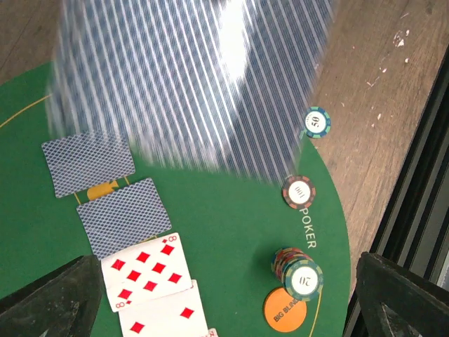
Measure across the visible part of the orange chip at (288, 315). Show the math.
Physical size ~ 5.0 cm
Opposite edges: (265, 300), (302, 324)
Size in pixels = sqrt((302 - 265)**2 + (324 - 300)**2) = 44 px
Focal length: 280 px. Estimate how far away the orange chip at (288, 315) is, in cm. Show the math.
Depth = focal length * physical size / size in pixels = 280 * 5.0 / 44 = 31.8 cm
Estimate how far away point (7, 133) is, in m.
0.292
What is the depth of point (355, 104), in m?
0.353
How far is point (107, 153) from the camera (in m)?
0.301
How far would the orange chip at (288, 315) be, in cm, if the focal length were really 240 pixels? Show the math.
Depth = focal length * physical size / size in pixels = 240 * 5.0 / 44 = 27.3 cm
